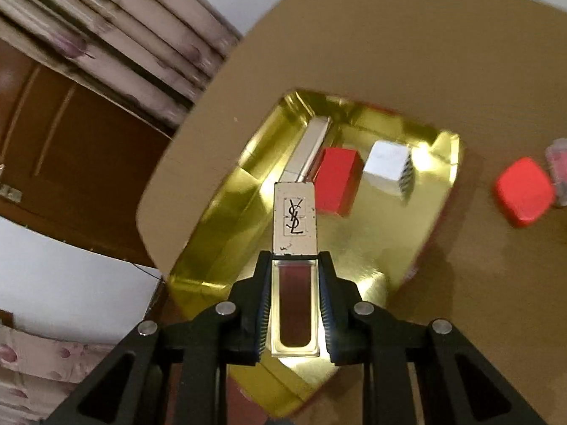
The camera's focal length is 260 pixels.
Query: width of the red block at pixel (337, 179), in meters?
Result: 0.040
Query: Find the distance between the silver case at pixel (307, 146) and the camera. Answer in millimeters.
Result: 251
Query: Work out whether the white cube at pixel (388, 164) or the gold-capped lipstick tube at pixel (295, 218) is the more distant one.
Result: white cube
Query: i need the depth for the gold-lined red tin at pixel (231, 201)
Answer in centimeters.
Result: 26.7
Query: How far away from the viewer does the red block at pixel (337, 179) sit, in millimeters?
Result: 226
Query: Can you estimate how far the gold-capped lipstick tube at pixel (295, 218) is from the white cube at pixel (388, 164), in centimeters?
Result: 10.5
